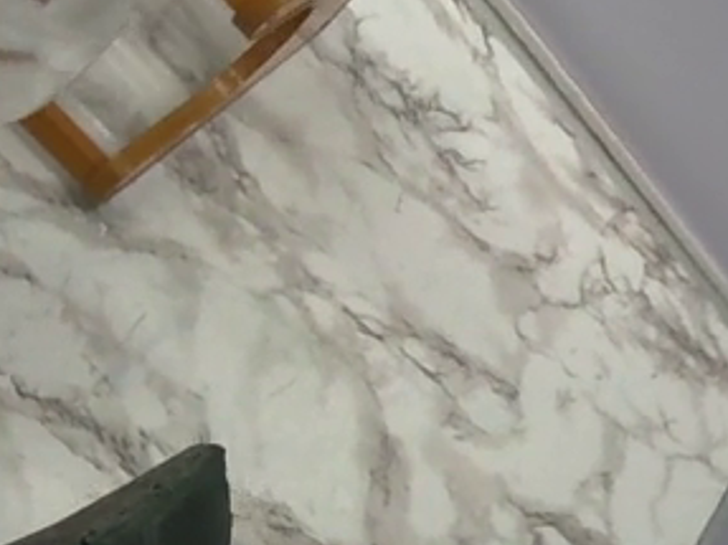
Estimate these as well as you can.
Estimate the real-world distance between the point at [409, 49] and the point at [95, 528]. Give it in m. around 0.576 m
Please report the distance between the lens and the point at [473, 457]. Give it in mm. around 591 mm
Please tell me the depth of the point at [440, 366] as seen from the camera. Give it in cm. around 60.0 cm
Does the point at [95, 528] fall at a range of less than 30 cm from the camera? yes
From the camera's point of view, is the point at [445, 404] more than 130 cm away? no
